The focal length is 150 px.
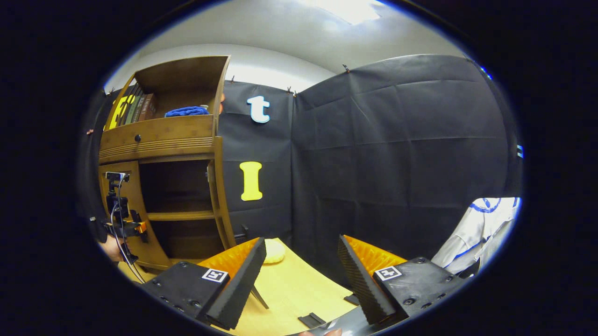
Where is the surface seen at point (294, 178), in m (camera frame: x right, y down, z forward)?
(-0.055, 0.074, 1.328)

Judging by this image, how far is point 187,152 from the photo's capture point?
0.39 metres

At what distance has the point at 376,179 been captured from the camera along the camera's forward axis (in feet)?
2.42

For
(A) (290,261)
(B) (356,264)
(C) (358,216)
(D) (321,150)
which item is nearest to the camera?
(B) (356,264)

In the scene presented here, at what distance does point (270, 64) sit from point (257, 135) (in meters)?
1.11

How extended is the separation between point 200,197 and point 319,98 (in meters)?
1.23

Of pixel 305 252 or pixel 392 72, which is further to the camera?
pixel 305 252

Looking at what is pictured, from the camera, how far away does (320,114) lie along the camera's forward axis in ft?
3.69

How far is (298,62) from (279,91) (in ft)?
2.74

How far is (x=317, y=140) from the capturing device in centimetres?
113.2

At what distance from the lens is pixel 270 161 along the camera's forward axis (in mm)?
1233

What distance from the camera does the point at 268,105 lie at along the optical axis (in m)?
1.26

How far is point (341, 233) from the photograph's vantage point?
90.8cm

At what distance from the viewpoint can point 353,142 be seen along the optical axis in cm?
86.6

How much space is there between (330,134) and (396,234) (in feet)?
2.79

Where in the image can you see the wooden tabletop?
(289,290)

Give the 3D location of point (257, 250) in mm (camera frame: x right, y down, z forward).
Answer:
(-40, 84, 119)

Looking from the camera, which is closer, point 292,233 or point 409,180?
point 409,180
